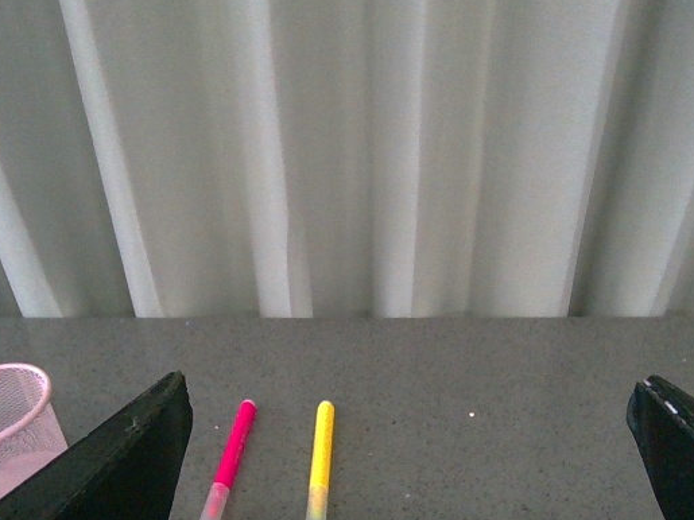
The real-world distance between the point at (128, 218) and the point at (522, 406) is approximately 46 centimeters.
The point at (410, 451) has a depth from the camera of 46 centimeters.
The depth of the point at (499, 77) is 55 centimeters.
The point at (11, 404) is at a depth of 41 centimeters.
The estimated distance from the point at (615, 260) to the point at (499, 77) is 27 centimeters.
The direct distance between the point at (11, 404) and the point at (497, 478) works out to 39 centimeters.
